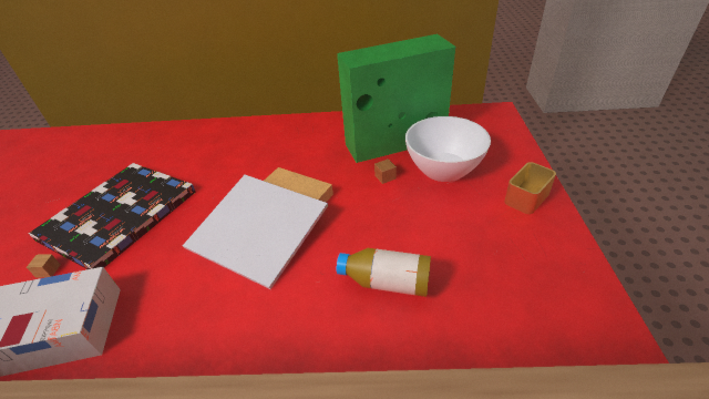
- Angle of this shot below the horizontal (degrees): 41
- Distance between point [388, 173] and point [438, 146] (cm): 12.9
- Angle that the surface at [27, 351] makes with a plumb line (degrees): 0
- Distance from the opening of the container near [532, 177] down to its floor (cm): 4.1
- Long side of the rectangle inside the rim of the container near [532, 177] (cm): 7.0
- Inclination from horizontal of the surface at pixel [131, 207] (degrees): 0
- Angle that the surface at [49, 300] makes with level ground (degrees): 0
